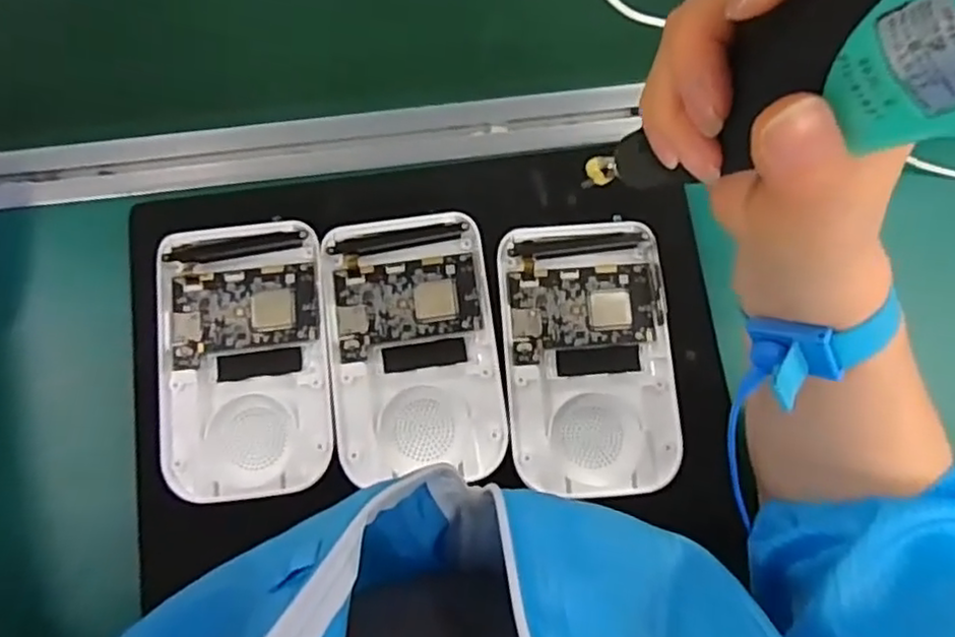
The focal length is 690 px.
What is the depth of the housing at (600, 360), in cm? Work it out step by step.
Edges: (577, 226), (600, 499)
Physical size ≈ 16.1 cm
Size in the image = √((600 − 577)² + (499 − 226)²) = 274 px
Depth = focal length × physical size / size in the image = 690 × 16.1 / 274 = 40.5 cm
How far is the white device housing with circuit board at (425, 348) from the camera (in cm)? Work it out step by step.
Edges: (443, 212), (469, 481)
Physical size ≈ 15.9 cm
Size in the image = √((469 − 443)² + (481 − 212)²) = 270 px
Depth = focal length × physical size / size in the image = 690 × 15.9 / 270 = 40.6 cm
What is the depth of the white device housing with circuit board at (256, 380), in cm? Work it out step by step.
Edges: (231, 226), (252, 499)
Physical size ≈ 16.1 cm
Size in the image = √((252 − 231)² + (499 − 226)²) = 274 px
Depth = focal length × physical size / size in the image = 690 × 16.1 / 274 = 40.5 cm
